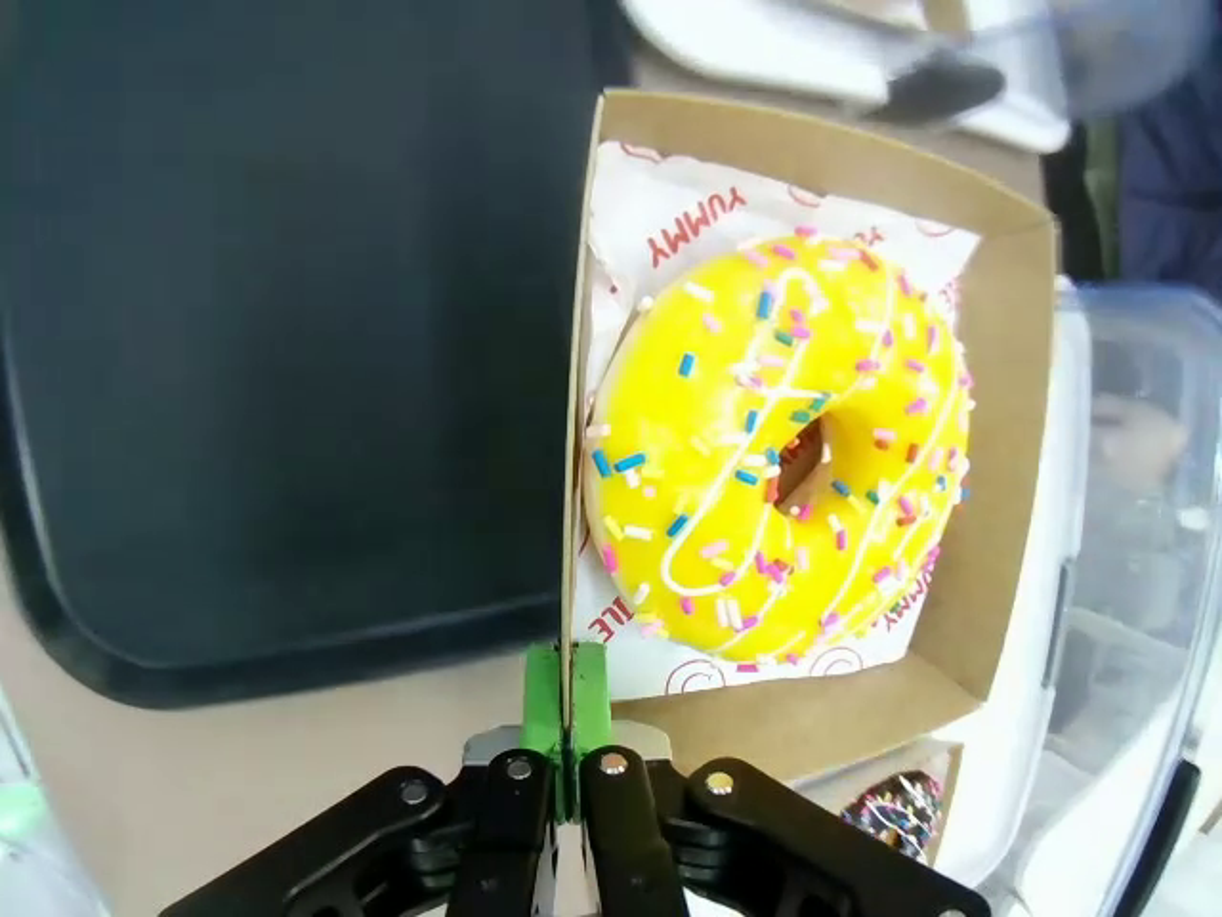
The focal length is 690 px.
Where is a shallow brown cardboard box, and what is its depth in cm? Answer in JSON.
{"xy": [799, 726], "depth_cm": 16.9}
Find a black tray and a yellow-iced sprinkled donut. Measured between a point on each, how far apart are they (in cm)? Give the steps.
Black tray: pixel (291, 214), depth ≈ 21.8 cm
Yellow-iced sprinkled donut: pixel (795, 333), depth ≈ 11.5 cm
Difference across the image ≈ 16.2 cm
Depth difference = 21.8 - 11.5 = 10.3 cm
Distance = sqrt(difference across the image^2 + depth difference^2) = sqrt(16.2^2 + 10.3^2) = 19.2 cm
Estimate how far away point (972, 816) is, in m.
0.435
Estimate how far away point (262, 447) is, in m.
0.229
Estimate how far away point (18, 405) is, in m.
0.189
